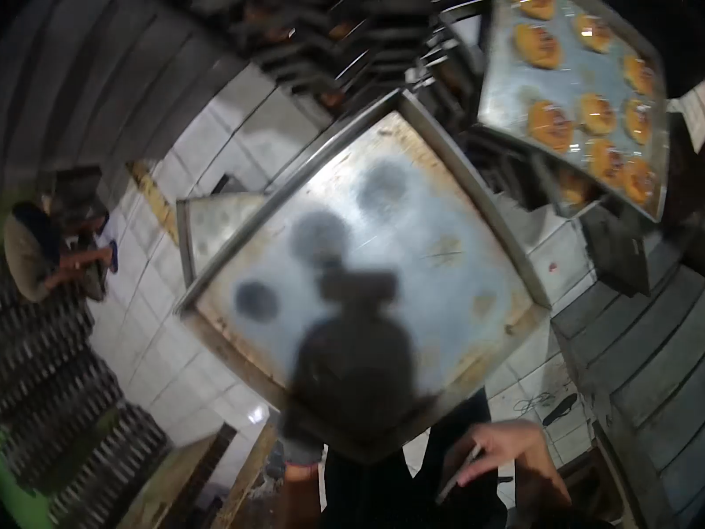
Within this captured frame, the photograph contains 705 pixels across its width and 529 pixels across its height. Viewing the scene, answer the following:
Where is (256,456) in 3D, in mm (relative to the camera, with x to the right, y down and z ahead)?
(-353, 699, 781)

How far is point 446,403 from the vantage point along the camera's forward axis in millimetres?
430

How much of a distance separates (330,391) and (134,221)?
1.523m

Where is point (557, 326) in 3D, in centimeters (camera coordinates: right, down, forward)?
(89.8, 26.7, 93.5)

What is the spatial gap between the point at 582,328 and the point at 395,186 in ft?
3.342

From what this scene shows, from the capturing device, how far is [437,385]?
0.454 metres

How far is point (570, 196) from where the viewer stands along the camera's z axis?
1.245ft

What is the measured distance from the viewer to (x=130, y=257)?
50.15 inches

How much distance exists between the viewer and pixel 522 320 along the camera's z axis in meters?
0.428

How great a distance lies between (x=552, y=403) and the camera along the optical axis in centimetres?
115.3

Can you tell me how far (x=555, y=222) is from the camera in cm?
88.1

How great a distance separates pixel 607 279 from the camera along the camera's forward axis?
97.5 cm

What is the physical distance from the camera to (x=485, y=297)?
43.6 centimetres

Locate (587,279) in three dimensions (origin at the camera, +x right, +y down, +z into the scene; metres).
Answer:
(1.074, 0.063, 0.909)
